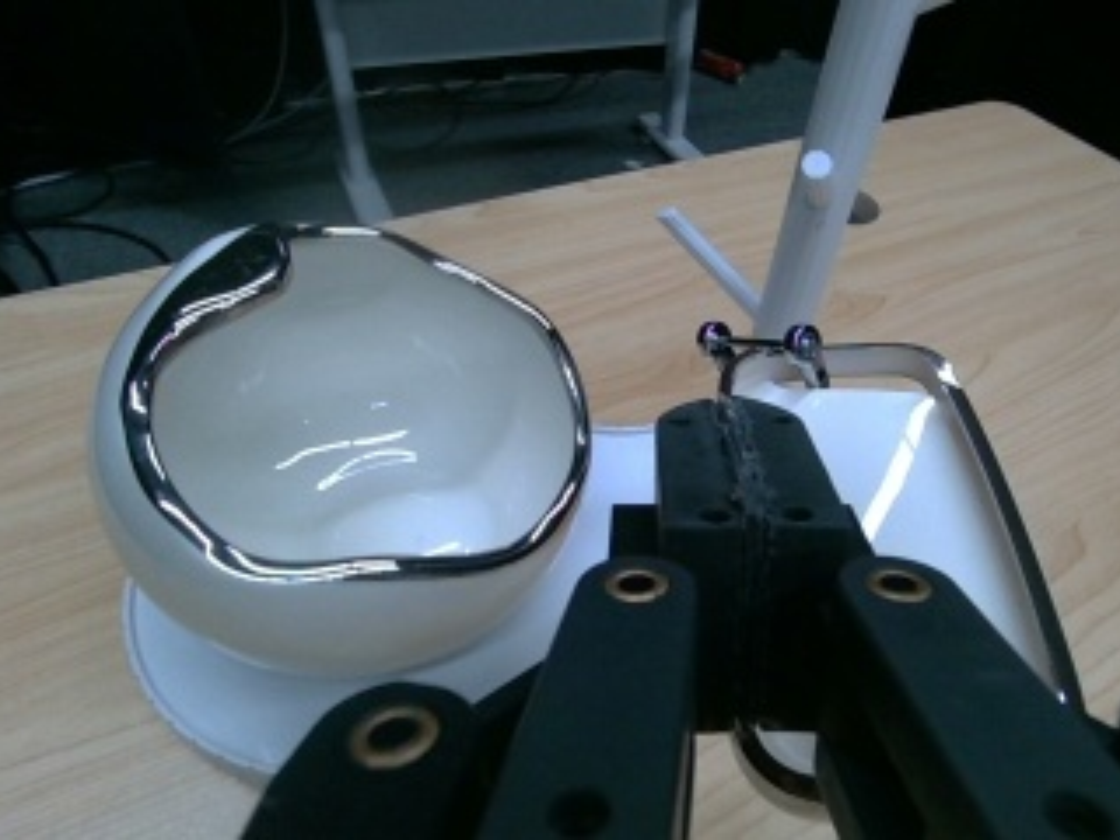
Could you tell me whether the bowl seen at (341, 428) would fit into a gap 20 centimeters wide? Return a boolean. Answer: True
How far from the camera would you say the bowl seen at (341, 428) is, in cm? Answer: About 26.2 centimeters
